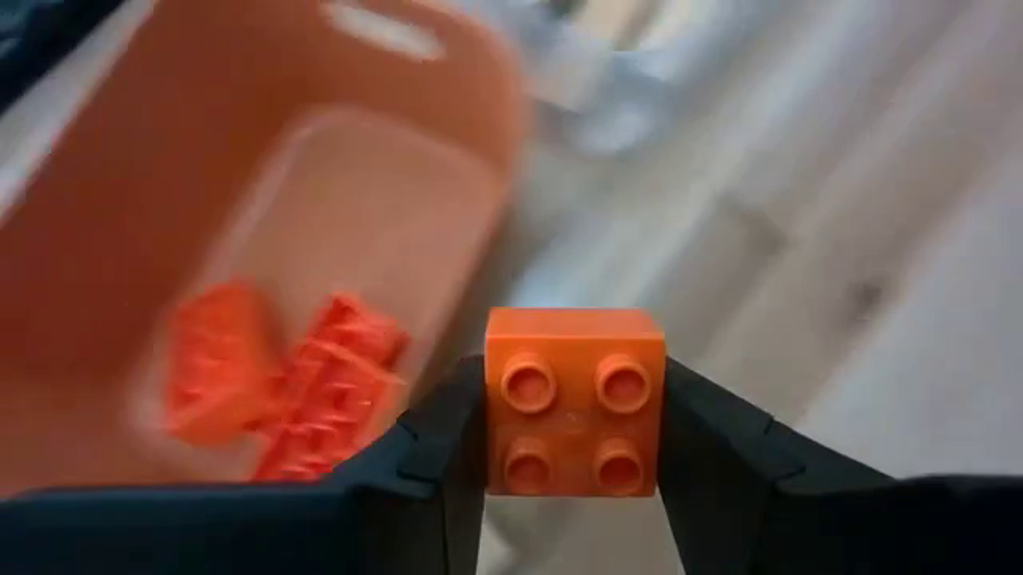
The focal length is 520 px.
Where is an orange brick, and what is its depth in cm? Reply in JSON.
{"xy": [573, 358], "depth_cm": 8.7}
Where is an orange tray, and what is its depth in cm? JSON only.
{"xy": [285, 157], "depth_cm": 25.2}
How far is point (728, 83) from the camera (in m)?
0.244
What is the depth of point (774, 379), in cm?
21.1
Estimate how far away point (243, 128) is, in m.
0.247
